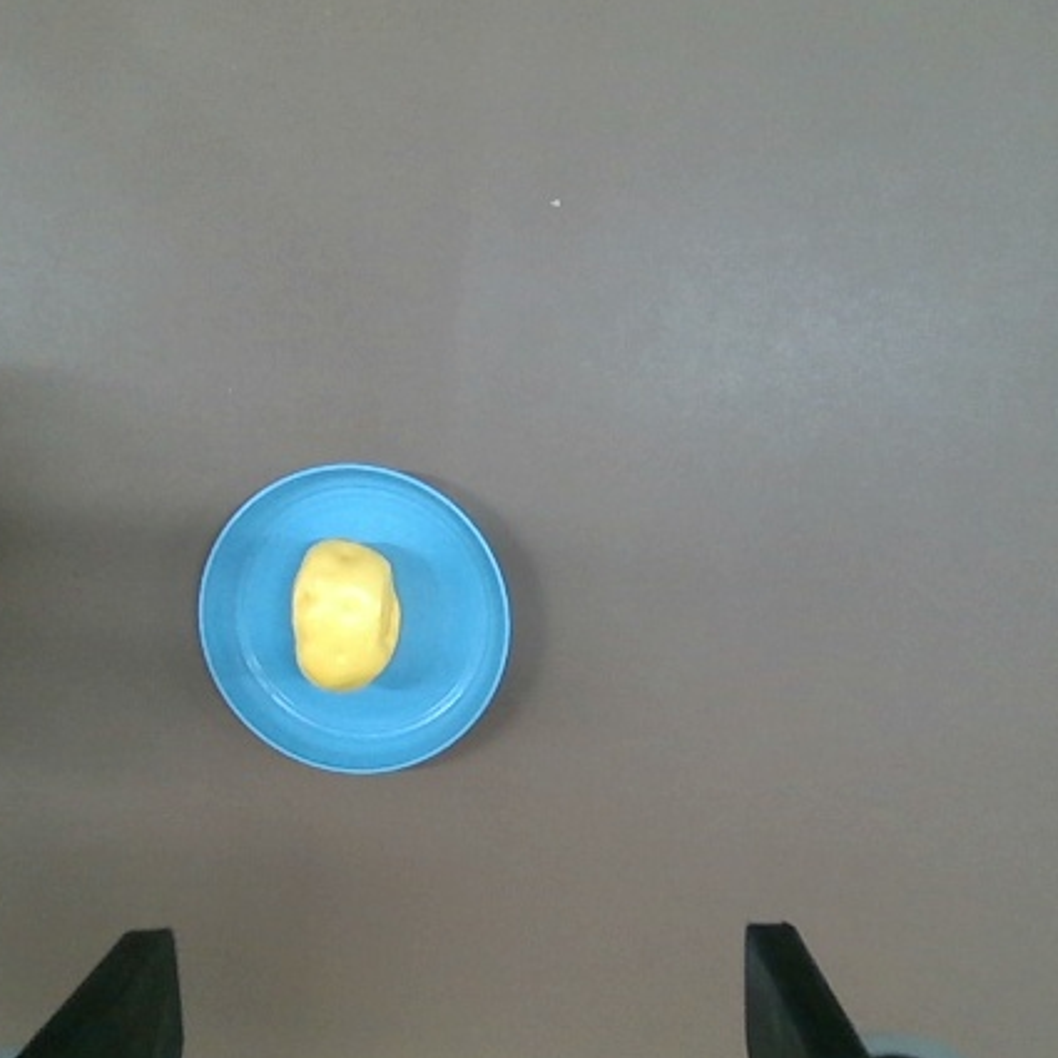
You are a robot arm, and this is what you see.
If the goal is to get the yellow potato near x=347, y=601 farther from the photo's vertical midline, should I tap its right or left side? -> Right.
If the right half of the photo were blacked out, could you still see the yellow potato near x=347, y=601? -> Yes.
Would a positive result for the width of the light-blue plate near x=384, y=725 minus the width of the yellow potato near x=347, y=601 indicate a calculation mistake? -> No.
